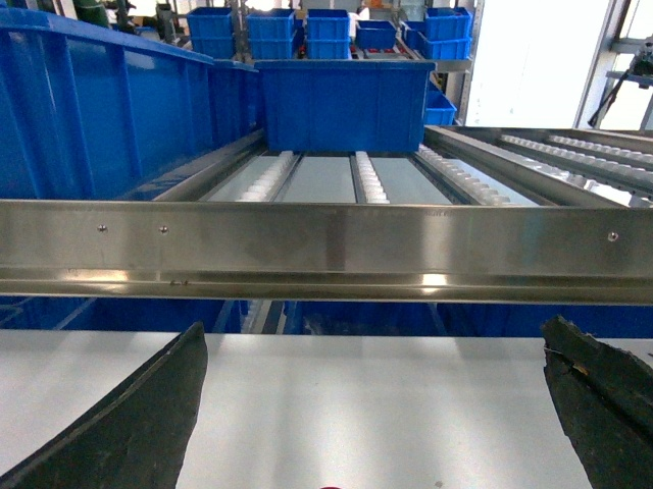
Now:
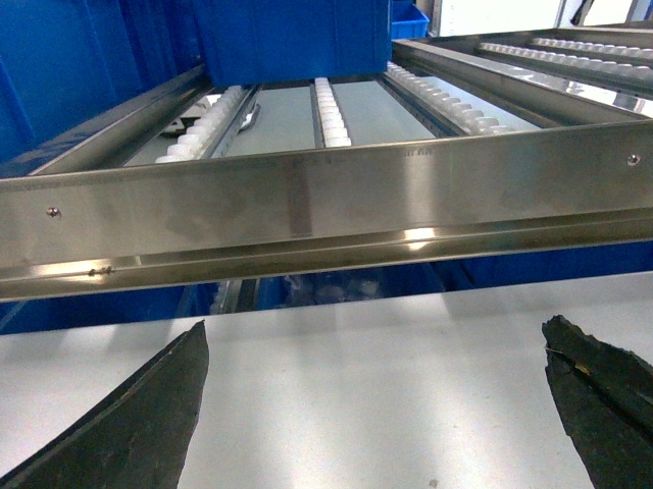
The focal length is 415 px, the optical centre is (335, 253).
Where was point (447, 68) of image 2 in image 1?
[470, 154]
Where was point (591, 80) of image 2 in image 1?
[595, 176]
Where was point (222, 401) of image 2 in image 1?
[264, 402]
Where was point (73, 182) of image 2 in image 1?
[184, 209]
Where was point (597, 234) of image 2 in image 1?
[586, 296]
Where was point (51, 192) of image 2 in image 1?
[166, 215]
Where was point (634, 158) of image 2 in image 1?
[613, 235]
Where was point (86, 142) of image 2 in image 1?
[185, 181]
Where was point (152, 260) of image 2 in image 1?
[225, 277]
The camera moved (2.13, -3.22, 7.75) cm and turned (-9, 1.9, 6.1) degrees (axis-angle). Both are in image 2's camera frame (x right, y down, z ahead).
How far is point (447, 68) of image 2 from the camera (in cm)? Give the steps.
Match in image 1: (470, 154)
Lens distortion: small
Corrected for the turn = (470, 154) rotated by (9, -1.9, -6.1) degrees = (447, 69)
Disparity in y = 69 - 68 = 1 px, too small to triangulate
Estimated depth ≈ 71.5 cm
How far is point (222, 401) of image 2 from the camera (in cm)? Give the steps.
Match in image 1: (264, 402)
Lens distortion: small
Corrected for the turn = (264, 402) rotated by (9, -1.9, -6.1) degrees = (265, 340)
Disparity in y = 340 - 401 = -61 px
Pixels from centre = 340 - 253 = 87 px
Depth = (focal length * move down - pixels from centre * move ahead) / disparity = (415 * (-3.22) - 87 * 7.75) / (-61) = (-1336.3 - 674.25) / (-61) = -2010.55 / (-61) = 33.0 cm
